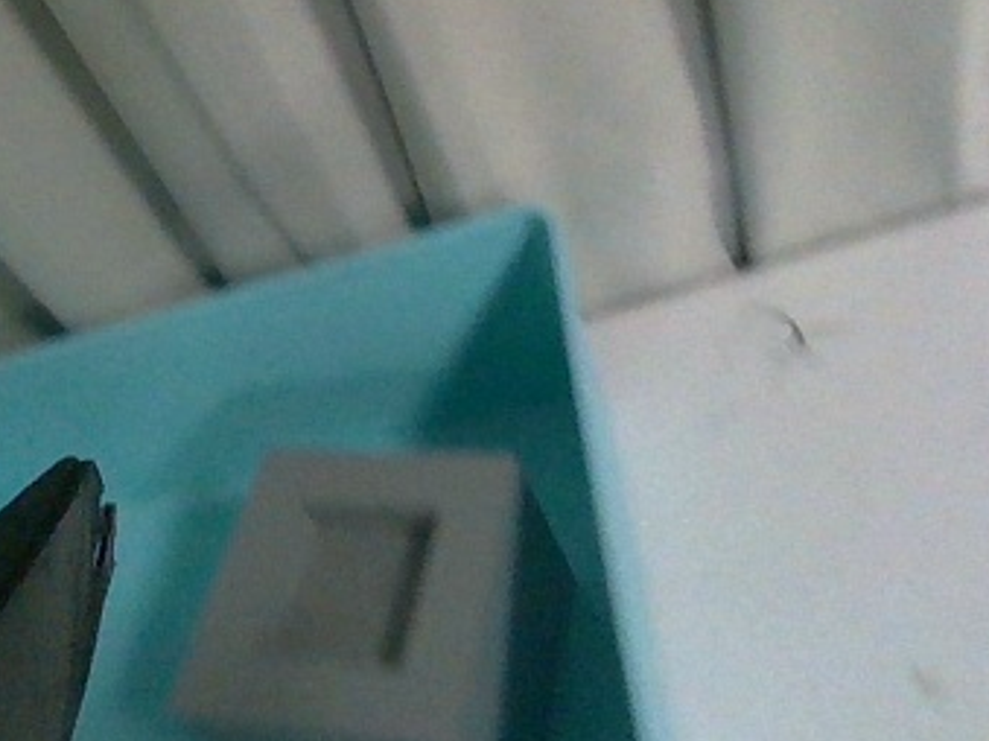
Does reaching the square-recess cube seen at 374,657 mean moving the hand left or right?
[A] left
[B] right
[A] left

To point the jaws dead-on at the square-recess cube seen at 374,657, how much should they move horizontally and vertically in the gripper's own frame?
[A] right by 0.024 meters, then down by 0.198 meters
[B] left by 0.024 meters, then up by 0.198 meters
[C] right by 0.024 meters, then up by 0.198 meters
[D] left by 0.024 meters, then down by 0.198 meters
[D] left by 0.024 meters, then down by 0.198 meters

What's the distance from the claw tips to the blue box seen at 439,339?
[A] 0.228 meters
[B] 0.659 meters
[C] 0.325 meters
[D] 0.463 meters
[C] 0.325 meters

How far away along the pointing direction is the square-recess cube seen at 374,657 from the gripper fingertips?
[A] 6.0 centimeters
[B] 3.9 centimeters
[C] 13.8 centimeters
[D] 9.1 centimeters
[C] 13.8 centimeters

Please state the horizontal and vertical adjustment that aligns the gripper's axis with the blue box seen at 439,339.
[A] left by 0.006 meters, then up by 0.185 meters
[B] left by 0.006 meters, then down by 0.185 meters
[B] left by 0.006 meters, then down by 0.185 meters

